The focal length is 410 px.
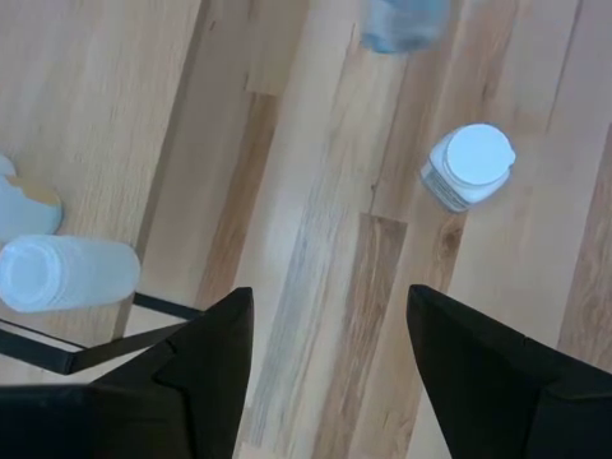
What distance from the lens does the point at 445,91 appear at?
1.166 ft

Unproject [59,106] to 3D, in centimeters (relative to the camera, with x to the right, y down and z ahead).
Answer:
(-14.3, -7.1, 23.3)

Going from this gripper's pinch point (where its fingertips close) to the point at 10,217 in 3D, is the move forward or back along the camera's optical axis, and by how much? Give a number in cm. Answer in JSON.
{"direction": "forward", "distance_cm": 8.5}

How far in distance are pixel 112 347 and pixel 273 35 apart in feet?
0.991

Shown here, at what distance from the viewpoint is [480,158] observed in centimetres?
26.5

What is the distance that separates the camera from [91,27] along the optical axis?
0.235 m

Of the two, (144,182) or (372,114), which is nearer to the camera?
(144,182)

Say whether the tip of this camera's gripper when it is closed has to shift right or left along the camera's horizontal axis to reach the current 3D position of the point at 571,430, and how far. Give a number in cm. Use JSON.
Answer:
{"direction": "right", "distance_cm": 2.7}

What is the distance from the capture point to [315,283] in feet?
1.165

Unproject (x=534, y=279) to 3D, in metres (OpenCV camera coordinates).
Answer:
(0.182, 0.040, 0.332)

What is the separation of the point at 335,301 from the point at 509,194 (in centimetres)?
16.7

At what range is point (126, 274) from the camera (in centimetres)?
21.4

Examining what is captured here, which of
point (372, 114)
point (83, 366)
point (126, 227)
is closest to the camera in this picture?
point (83, 366)

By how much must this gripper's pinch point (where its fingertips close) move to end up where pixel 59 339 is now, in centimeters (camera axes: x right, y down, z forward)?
(-14.0, 3.9, 10.6)

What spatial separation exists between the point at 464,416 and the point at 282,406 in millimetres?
299

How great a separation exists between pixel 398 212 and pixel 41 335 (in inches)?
10.60

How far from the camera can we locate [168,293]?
372 millimetres

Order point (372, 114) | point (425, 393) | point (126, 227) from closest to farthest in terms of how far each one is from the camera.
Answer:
point (126, 227) → point (425, 393) → point (372, 114)

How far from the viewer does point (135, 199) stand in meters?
0.221

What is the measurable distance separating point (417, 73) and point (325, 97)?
0.266 feet

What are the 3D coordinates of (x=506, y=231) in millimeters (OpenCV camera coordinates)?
(162, 2, 339)

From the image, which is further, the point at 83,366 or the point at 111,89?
the point at 111,89

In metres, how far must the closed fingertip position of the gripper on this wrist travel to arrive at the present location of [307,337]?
0.253

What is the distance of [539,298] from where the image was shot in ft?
1.085

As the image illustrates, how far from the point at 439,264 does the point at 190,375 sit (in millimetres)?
309

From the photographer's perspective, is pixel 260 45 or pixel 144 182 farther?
pixel 260 45

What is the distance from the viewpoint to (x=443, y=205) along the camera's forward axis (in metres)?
0.346
